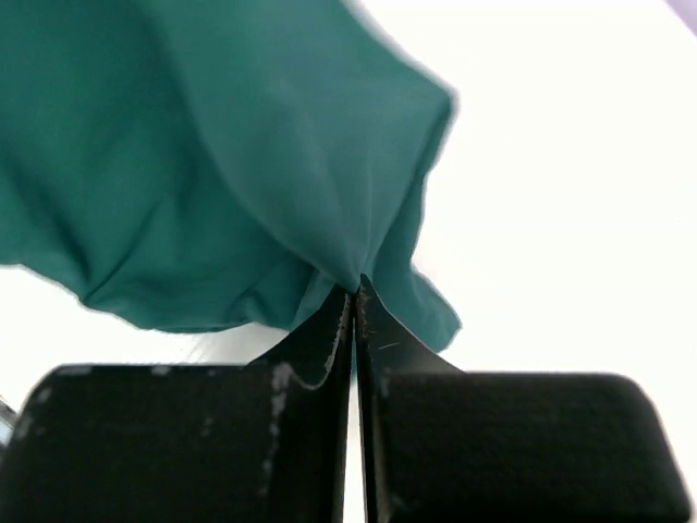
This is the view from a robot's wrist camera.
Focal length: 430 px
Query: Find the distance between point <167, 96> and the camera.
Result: 8.1 in
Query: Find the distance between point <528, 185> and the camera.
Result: 14.9 in
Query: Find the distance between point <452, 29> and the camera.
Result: 15.3 in
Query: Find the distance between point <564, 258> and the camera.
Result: 14.8 in
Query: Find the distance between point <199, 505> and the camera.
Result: 1.1 in
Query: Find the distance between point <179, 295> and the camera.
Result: 9.1 in
